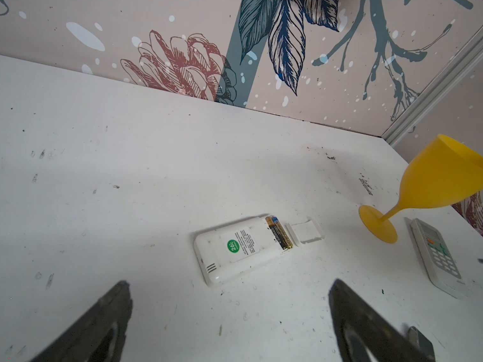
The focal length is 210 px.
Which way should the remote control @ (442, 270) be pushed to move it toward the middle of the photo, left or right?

left

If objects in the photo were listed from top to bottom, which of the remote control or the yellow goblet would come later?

the remote control

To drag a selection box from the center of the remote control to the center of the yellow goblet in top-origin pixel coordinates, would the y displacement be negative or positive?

negative

